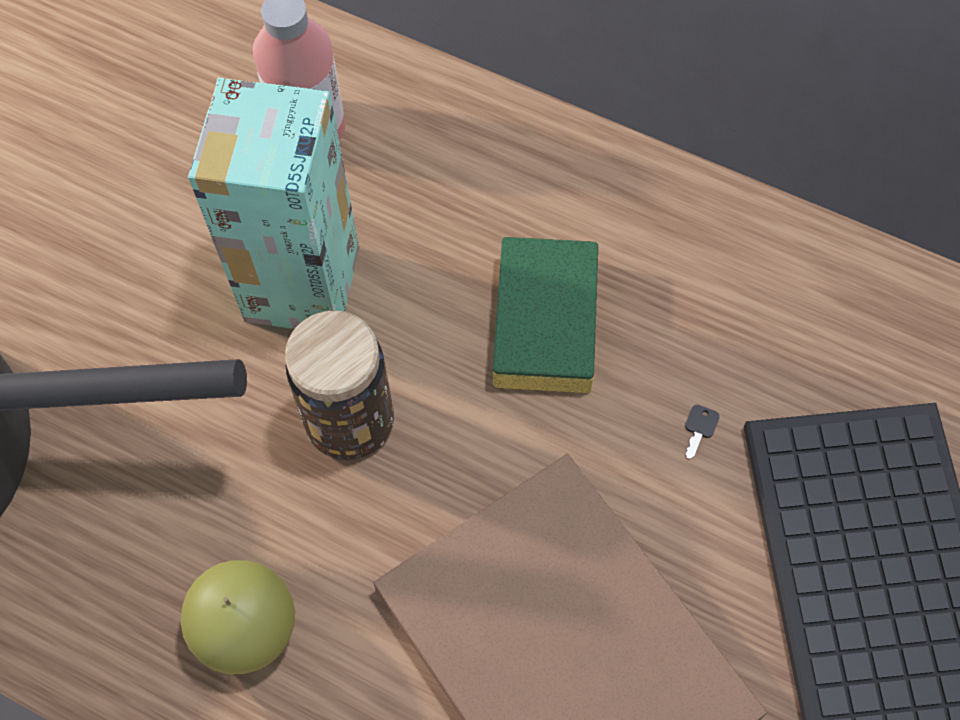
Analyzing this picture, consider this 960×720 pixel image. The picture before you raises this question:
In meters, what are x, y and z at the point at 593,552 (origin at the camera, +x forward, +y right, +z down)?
(0.831, 0.072, 0.122)

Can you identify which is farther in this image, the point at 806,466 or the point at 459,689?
the point at 806,466

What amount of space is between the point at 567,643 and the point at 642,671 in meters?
0.048

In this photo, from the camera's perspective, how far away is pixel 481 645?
2.648ft

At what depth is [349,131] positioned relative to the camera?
996 millimetres

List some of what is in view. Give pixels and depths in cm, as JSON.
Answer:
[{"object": "jar", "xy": [340, 384], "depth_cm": 78.4}, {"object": "box", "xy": [558, 616], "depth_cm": 81.4}]

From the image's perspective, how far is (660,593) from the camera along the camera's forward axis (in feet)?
2.689

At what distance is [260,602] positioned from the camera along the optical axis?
2.565ft

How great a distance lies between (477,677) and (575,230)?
0.337 metres

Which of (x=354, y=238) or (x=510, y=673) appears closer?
(x=510, y=673)

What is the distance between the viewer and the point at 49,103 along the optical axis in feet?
3.315

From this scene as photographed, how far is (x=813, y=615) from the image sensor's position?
0.818m

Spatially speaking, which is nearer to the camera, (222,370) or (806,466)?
(222,370)

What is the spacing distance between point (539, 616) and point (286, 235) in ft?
0.928

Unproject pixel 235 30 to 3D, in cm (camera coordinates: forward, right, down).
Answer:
(103.8, -19.4, -26.1)

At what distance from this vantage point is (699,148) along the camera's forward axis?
1356 millimetres

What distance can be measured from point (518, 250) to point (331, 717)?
1.108 feet

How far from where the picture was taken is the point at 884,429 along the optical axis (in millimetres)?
870
